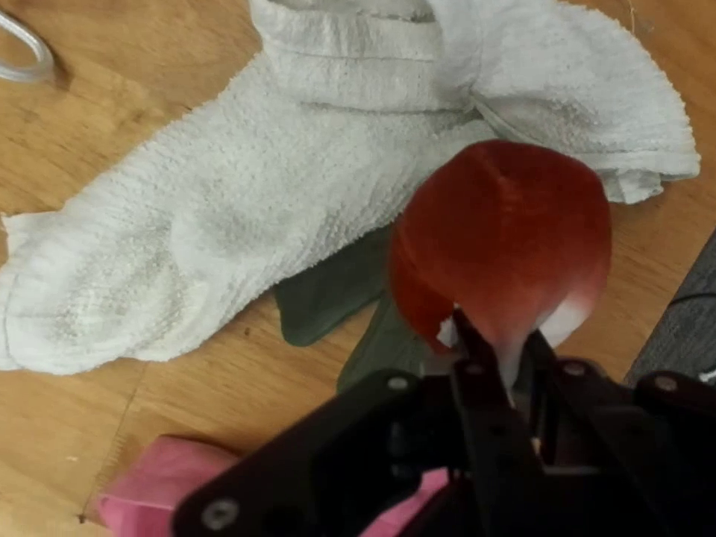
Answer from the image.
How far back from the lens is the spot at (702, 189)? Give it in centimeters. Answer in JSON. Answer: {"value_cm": 26.1}
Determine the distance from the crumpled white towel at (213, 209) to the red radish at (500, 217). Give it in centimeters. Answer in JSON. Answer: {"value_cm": 12.8}
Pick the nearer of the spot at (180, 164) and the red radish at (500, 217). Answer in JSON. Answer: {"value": "red radish at (500, 217)"}
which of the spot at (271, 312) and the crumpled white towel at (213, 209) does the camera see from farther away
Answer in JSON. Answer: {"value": "spot at (271, 312)"}
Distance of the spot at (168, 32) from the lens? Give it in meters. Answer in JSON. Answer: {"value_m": 0.264}
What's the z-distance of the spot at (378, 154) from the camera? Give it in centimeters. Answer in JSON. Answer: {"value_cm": 22.3}
